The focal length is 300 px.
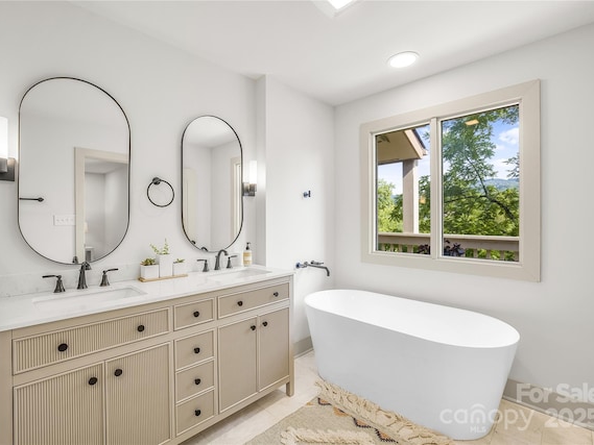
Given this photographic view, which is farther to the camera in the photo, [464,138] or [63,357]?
[464,138]

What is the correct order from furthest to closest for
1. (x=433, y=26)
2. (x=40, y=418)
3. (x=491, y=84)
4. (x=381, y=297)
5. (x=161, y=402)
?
(x=381, y=297)
(x=491, y=84)
(x=433, y=26)
(x=161, y=402)
(x=40, y=418)

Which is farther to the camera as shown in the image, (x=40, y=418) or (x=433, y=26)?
(x=433, y=26)

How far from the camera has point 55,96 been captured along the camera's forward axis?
1.75 m

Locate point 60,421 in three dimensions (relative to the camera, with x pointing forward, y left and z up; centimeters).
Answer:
(130, 104, -87)

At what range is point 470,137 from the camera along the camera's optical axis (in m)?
2.69

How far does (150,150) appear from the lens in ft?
7.02

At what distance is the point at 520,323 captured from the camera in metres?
2.33

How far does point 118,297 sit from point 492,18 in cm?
294

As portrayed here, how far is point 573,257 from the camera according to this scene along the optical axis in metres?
2.12

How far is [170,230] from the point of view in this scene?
2250 millimetres

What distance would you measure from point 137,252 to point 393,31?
7.71 feet

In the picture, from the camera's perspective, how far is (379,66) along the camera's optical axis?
258 centimetres

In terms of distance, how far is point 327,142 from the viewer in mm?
3415

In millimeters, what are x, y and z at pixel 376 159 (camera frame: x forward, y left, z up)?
(3287, -857, 681)

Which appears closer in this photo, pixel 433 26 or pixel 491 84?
pixel 433 26

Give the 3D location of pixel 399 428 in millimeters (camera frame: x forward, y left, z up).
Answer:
(1972, -662, -1342)

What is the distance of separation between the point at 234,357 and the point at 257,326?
0.25 m

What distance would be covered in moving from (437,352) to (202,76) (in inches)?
104

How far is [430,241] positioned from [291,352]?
1.64m

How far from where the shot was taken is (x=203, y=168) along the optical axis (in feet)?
8.00

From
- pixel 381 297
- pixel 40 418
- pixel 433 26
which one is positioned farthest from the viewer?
pixel 381 297

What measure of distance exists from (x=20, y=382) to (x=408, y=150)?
325 cm
